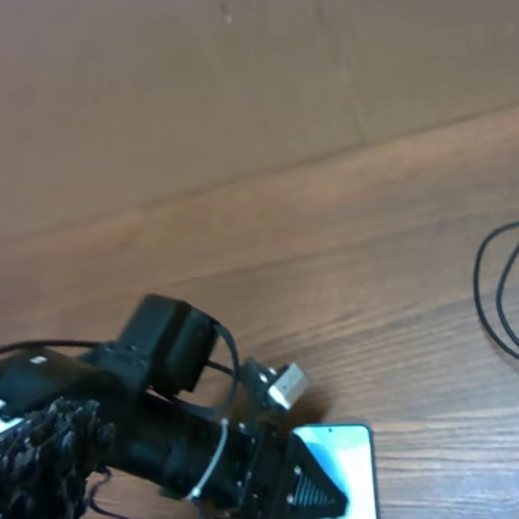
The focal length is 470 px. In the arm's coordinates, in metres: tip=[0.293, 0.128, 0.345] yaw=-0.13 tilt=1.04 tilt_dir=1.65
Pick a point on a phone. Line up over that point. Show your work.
Phone: pixel (339, 441)
Where the gripper would land: below the picture
Gap right in the picture ≈ -0.106 m
Gap up in the picture ≈ 0.071 m
Picture right, in the arm's axes = (cos(yaw), sin(yaw)) = (cos(-0.13), sin(-0.13)) = (0.992, -0.130)
Picture up, in the arm's axes = (-sin(yaw), cos(yaw)) = (0.130, 0.992)
Move = gap right · picture right + gap up · picture up = -0.106 · (0.992, -0.130) + 0.071 · (0.130, 0.992) = (-0.096, 0.084) m
Target = tip + move = (0.293, 0.128) + (-0.096, 0.084) = (0.197, 0.212) m
Distance to move = √((-0.096)² + 0.084²) = 0.128 m
Already lined up (within 0.02 m)? 0.128 ≥ 0.02, so no
